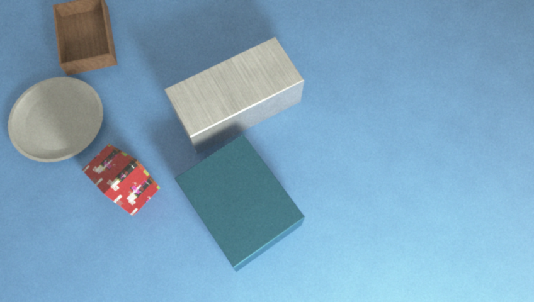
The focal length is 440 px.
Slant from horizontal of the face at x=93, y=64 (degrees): 90°
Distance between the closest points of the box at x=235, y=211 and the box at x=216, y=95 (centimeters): 2.6 cm
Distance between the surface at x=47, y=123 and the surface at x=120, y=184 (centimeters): 21.7 cm
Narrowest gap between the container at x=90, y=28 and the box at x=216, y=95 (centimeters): 11.9 cm
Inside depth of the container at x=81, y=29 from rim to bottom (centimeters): 2.6 cm
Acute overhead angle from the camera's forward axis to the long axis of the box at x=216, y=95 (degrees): 59°
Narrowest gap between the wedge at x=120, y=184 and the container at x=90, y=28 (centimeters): 12.6 cm
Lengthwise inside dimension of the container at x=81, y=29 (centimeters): 10.5 cm
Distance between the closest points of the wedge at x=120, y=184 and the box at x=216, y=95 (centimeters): 6.9 cm
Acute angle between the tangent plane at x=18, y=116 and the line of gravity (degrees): 66°
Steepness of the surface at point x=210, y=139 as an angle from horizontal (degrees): 90°
